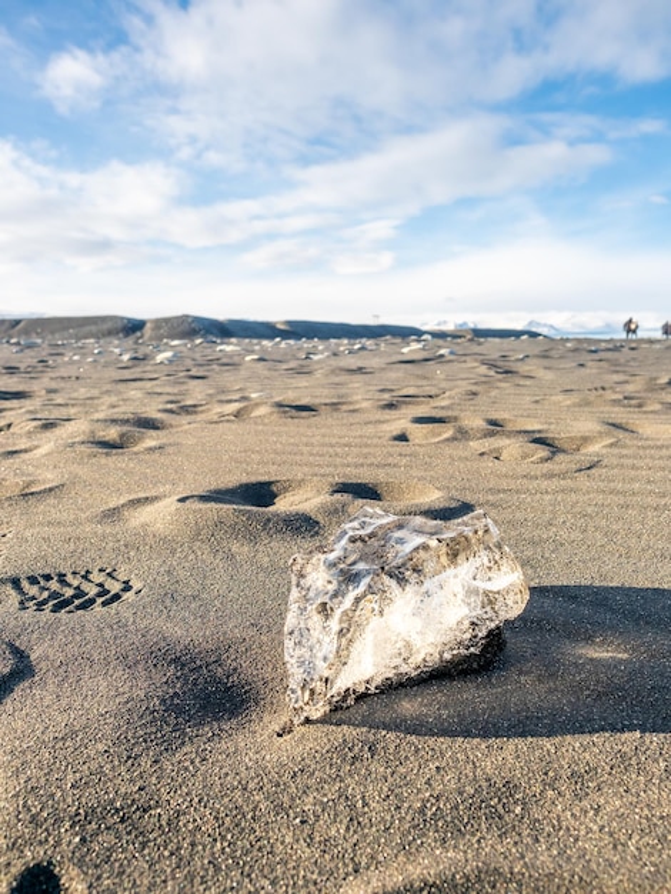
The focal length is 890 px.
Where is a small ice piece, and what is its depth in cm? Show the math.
Pixel: (396, 606)
Edges: (287, 663), (507, 549)
Apparent size = √((507 - 287)² + (663 - 549)²) = 248 px
True size ≈ 22.0 cm
Distance from the camera = focal length × true size / apparent size = 890 × 22.0 / 248 = 79.0 cm
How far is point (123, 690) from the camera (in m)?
0.82
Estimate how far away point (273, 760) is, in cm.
72.5
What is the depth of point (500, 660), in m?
0.82
